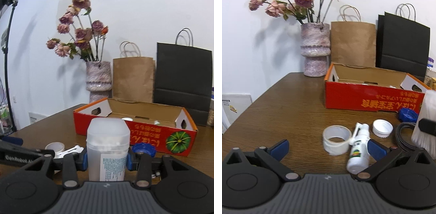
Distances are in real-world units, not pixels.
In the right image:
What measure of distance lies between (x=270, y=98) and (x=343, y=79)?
0.957 ft

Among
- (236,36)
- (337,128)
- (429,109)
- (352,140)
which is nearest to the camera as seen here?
(429,109)

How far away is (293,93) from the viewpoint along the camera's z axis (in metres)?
0.387

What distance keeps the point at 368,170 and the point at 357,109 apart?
239 millimetres

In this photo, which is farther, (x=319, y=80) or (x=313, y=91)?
(x=319, y=80)

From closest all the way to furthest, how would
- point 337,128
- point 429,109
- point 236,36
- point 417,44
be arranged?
point 429,109
point 337,128
point 417,44
point 236,36

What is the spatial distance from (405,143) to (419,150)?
135mm

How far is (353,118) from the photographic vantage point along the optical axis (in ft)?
0.896

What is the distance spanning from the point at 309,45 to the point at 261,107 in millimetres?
309

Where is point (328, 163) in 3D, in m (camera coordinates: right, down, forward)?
(-0.001, 0.085, 0.171)

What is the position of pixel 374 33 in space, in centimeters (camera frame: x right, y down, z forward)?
(20.9, -33.8, 46.1)

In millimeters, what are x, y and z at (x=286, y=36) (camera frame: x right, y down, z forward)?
(-226, -379, 549)

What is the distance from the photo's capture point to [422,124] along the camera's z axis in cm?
12.8

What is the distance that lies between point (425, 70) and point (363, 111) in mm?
456

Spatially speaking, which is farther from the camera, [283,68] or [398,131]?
[283,68]

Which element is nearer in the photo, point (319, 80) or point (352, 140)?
point (352, 140)

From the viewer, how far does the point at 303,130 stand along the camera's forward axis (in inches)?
9.29

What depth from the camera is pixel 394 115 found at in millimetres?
284

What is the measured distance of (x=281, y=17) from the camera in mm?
494

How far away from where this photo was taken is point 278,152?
10.7cm

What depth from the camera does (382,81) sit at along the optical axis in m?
0.476

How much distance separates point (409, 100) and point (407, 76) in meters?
0.238

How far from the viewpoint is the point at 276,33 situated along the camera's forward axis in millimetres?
542
